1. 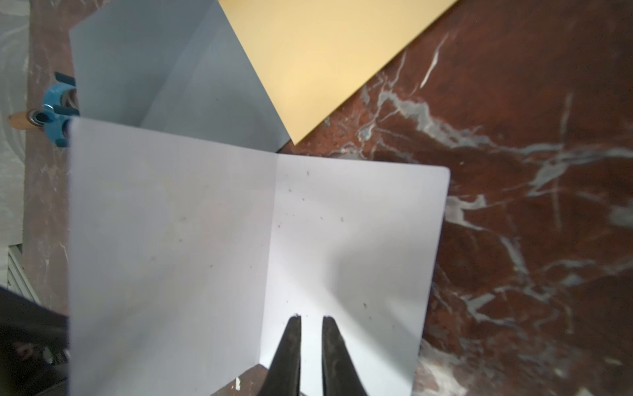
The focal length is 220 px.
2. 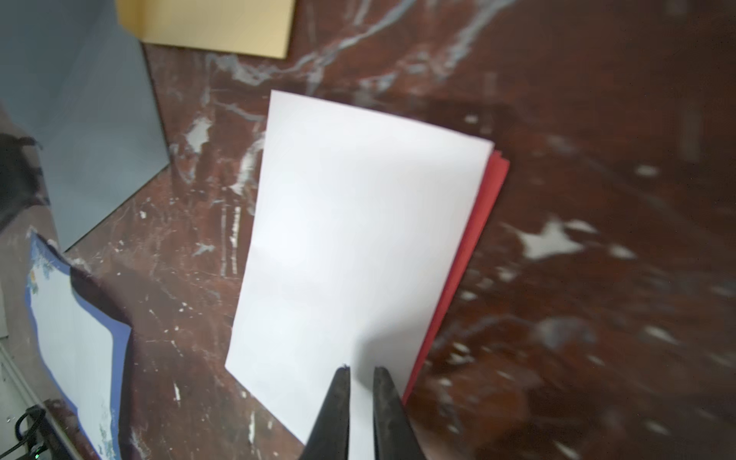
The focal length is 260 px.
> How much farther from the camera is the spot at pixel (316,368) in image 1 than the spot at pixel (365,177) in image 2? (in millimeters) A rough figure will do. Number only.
33
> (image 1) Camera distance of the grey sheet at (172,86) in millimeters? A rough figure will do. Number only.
174
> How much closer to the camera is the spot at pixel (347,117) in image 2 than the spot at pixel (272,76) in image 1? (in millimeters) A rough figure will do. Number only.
39
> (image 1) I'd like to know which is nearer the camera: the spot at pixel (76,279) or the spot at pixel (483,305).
spot at pixel (76,279)
